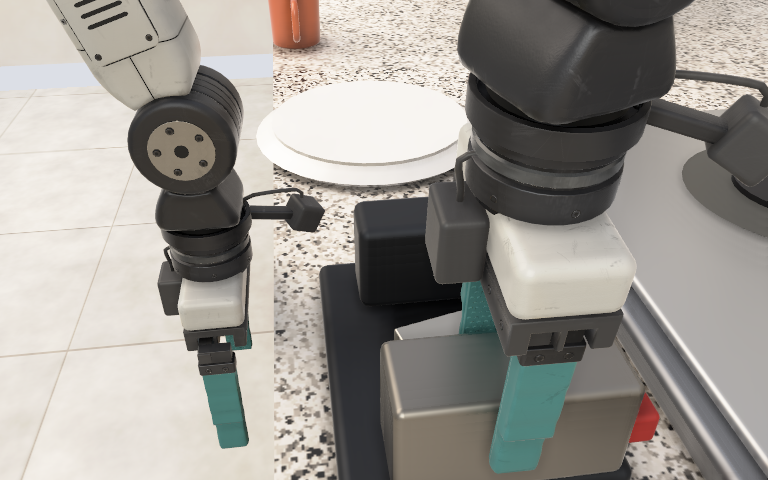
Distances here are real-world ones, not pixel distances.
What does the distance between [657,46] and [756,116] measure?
58mm

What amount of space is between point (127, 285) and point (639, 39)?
6.448 feet

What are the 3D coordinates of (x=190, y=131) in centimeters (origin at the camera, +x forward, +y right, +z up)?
(43.9, -12.8, 7.2)

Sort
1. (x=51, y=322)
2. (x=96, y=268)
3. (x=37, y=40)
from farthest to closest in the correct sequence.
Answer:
(x=37, y=40) > (x=96, y=268) > (x=51, y=322)

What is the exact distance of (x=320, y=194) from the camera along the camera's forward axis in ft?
2.34

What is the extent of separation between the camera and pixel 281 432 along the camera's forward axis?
454 mm

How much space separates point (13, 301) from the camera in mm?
1917

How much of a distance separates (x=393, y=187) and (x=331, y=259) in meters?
0.14

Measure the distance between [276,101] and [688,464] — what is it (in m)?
0.69

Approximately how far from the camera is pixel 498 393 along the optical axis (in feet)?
1.17

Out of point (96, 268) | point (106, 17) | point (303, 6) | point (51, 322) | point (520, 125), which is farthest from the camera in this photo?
point (96, 268)

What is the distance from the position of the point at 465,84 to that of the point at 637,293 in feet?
1.71

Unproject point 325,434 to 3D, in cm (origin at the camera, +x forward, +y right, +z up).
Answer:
(45.3, -4.0, -13.2)

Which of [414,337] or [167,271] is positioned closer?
[414,337]

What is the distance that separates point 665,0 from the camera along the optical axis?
0.20m

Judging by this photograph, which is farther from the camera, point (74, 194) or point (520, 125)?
point (74, 194)

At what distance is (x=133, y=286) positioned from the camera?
6.474ft

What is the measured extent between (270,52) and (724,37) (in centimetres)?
285.2

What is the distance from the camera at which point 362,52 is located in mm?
1085

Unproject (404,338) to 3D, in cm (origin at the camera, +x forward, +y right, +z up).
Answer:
(42.5, 1.3, -6.3)

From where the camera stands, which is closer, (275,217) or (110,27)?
(110,27)

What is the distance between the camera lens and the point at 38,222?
88.94 inches

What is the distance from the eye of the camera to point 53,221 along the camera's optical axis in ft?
7.43
